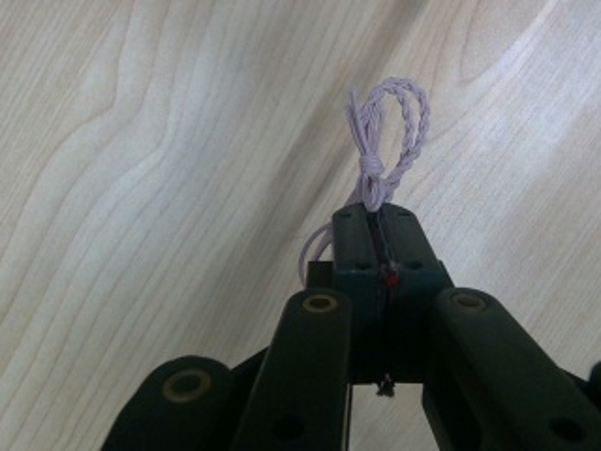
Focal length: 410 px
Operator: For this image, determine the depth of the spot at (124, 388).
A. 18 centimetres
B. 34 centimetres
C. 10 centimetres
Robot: A.
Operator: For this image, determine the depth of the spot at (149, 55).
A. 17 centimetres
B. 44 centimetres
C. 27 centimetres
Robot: A.
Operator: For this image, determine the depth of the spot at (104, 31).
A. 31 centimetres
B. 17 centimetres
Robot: B.
